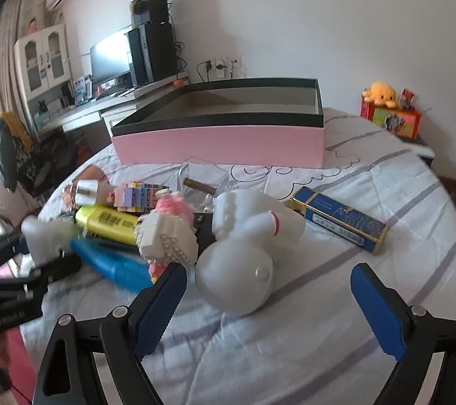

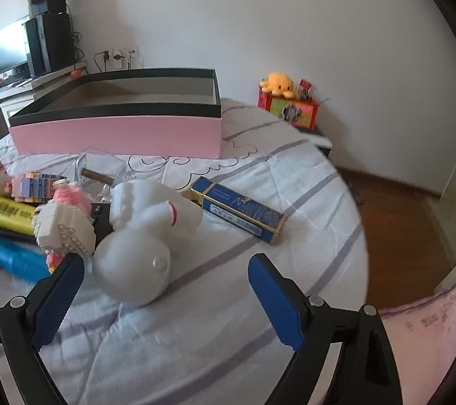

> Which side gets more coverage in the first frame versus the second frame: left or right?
left
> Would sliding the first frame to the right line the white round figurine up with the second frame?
no
